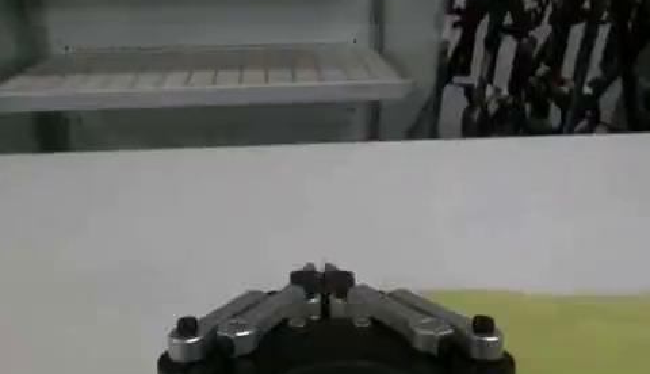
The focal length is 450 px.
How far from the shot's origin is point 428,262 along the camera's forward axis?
0.321 meters

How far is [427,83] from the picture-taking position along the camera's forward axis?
0.873m

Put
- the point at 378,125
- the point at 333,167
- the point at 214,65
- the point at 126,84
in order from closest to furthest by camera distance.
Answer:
the point at 333,167, the point at 126,84, the point at 214,65, the point at 378,125

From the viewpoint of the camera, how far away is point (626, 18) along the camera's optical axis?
122.2 cm

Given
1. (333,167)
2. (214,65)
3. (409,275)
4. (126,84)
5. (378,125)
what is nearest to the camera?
(409,275)

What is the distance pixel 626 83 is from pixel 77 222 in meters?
1.394

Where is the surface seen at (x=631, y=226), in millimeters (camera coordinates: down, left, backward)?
(31, -242, -370)

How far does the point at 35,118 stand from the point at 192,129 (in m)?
0.408

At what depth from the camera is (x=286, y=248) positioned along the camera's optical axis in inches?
12.95

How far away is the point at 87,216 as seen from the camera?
35.7 centimetres

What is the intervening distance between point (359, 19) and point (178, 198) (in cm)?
98.4

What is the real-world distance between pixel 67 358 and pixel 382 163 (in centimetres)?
32.1

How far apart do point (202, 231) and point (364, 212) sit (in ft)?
0.437

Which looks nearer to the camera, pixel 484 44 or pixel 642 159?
pixel 642 159

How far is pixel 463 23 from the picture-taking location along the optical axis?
115.5cm

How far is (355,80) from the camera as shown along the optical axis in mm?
926

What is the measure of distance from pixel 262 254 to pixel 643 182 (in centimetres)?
36.7

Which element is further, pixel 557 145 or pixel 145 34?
pixel 145 34

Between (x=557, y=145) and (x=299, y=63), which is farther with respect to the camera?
(x=299, y=63)

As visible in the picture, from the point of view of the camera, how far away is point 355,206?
38.4 cm

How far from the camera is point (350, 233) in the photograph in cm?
34.9

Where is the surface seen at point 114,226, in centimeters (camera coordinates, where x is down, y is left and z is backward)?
(3.2, 16.7, -34.5)

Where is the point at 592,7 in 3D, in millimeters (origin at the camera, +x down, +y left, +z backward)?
(-438, -649, -1110)
